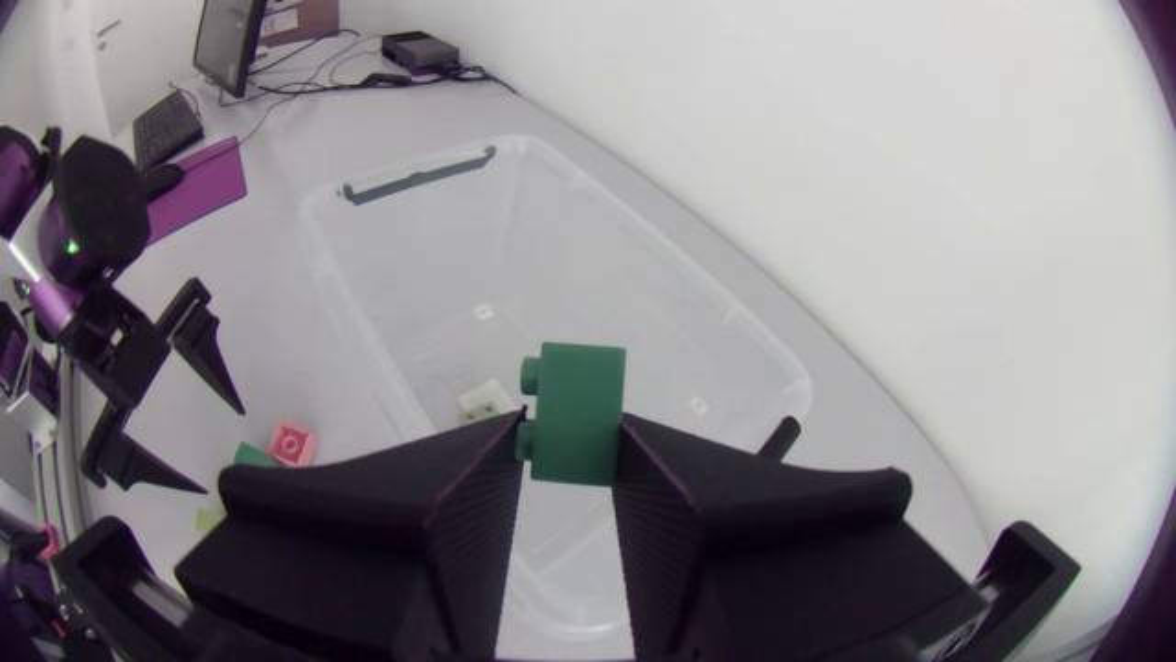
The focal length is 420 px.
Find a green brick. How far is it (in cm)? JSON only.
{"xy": [574, 412], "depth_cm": 9.7}
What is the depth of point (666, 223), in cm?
58.2
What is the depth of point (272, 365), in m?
0.318
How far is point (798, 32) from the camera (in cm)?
37.3
